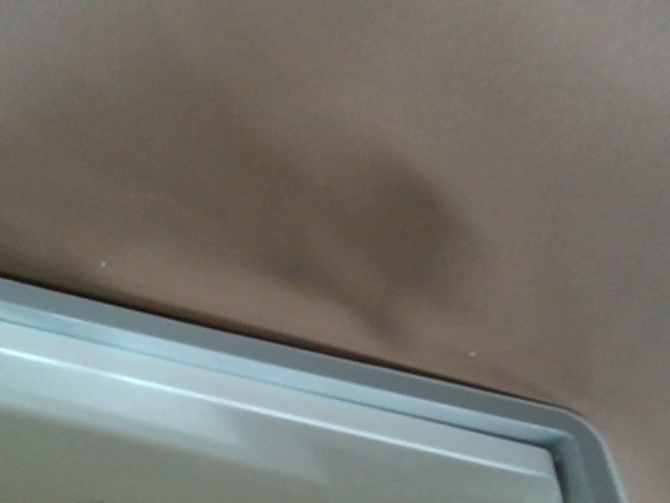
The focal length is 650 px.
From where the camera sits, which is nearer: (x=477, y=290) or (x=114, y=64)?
(x=114, y=64)

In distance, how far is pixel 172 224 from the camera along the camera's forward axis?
0.651 feet

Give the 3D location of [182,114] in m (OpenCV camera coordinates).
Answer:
(-0.041, -0.037, 0.179)

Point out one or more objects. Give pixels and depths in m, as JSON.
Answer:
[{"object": "drawer", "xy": [217, 458], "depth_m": 0.221}]

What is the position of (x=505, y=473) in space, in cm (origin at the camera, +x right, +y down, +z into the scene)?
(5.5, 7.2, 20.4)

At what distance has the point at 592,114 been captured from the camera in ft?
0.542

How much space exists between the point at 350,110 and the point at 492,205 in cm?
4.8

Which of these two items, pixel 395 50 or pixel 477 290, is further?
pixel 477 290

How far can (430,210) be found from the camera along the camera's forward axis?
18.5cm

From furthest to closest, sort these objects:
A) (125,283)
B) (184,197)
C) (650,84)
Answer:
(125,283) → (184,197) → (650,84)

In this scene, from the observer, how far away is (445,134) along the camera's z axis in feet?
0.567

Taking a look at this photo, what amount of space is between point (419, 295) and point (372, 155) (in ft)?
0.160

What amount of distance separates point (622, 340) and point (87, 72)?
17.6cm

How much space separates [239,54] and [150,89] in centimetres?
2.7

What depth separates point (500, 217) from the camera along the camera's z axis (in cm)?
18.4

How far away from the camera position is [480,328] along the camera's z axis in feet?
0.674

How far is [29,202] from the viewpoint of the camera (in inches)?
7.89

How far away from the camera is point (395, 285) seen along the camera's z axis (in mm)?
201
